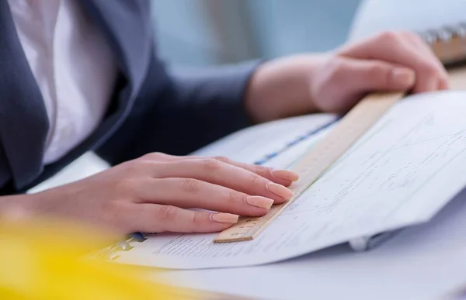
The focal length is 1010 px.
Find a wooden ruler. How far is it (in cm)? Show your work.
Pixel: (318, 161)
Endpoints: (213, 242), (401, 93)
Apparent span = √((401 − 213)² + (242 − 93)²) = 240 px
Actual span ≈ 22.0 cm
Distance = focal length × actual span / apparent span = 1010 × 22.0 / 240 = 92.6 cm
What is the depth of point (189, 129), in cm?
123.9
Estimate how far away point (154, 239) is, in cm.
83.2
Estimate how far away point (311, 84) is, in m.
1.149
